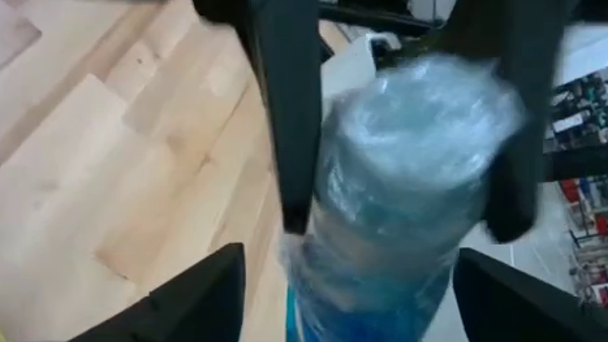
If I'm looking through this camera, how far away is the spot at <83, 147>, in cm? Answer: I'd estimate 35.2 centimeters.
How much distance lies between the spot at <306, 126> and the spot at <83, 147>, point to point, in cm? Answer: About 32.4 centimeters, straight-line.
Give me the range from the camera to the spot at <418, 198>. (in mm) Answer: Somewhere near 78 millimeters.
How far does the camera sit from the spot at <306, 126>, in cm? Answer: About 8.3 centimeters.
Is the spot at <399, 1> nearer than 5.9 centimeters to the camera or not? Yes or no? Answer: no
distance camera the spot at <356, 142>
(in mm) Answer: The spot at <356, 142> sits about 81 millimeters away.
